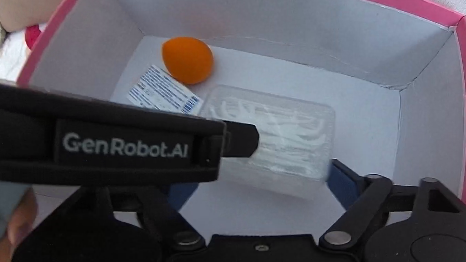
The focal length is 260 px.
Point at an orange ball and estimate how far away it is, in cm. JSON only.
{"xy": [188, 59], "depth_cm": 20.1}
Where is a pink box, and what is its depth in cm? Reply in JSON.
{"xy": [383, 55], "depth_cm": 17.3}
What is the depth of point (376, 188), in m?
0.08
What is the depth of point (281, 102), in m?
0.15
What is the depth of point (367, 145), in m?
0.20
